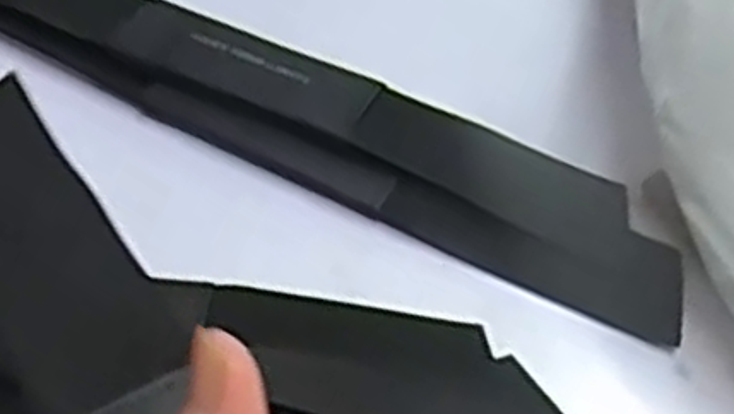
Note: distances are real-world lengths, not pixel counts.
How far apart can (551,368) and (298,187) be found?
11.5cm

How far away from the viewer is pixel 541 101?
0.46 meters

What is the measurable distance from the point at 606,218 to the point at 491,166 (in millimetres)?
45

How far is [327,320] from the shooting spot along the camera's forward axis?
1.333 feet

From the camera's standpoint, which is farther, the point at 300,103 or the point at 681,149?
the point at 300,103

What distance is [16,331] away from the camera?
36.6cm

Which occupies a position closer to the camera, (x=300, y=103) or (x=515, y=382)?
(x=515, y=382)

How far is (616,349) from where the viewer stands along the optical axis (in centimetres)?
40.2

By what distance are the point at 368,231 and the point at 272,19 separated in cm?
11.0

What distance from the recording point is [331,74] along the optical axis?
45.2 centimetres

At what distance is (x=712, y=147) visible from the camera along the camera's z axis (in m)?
0.37

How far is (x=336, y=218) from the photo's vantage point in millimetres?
433

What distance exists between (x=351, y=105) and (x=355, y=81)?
0.01 meters

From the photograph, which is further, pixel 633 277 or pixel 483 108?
pixel 483 108

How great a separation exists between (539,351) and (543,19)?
0.15 meters

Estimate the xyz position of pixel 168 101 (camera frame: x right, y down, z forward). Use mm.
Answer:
(-78, -41, 451)

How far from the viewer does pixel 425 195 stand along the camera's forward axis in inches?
16.98

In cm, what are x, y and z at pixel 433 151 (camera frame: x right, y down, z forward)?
(2.5, -2.1, 43.7)

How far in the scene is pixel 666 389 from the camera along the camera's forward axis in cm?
39.7

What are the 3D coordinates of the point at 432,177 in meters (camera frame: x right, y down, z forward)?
(0.024, -0.011, 0.432)

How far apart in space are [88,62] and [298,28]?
3.46 inches
